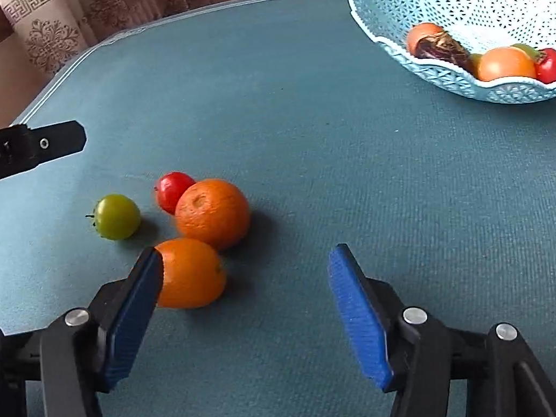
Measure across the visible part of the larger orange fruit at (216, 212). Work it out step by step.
Physical size ~ 3.8 cm
Edges: (180, 198), (248, 226)
Apparent size = sqrt((248 - 180)**2 + (226 - 198)**2) = 74 px
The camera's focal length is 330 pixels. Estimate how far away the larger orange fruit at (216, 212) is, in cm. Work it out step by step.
Distance from the camera = focal length * physical size / apparent size = 330 * 3.8 / 74 = 16.9 cm
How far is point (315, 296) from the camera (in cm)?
14.3
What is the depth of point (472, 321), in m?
0.106
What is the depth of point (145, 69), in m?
0.389
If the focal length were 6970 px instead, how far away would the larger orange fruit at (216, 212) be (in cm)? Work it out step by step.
Distance from the camera = focal length * physical size / apparent size = 6970 * 3.8 / 74 = 357.9 cm
